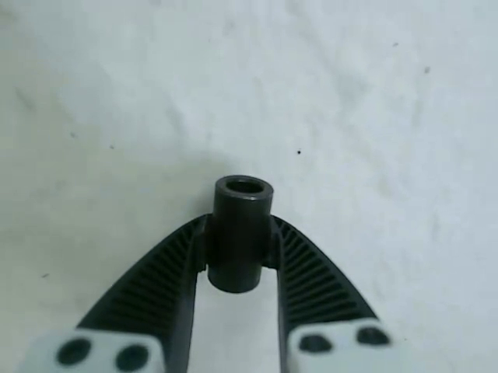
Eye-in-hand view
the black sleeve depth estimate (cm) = 11.0
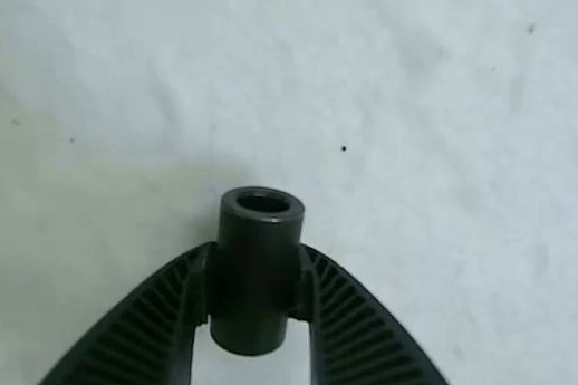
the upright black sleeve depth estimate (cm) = 11.1
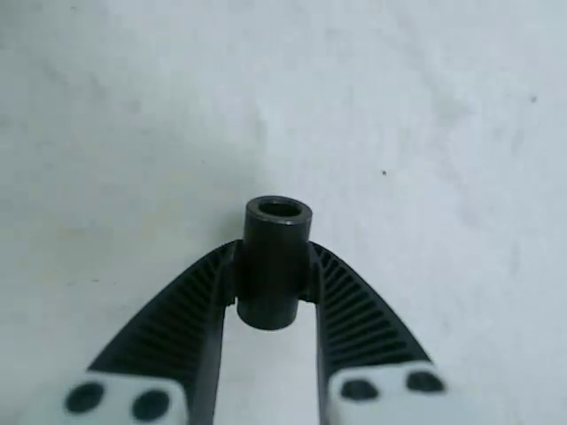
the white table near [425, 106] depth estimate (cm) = 12.9
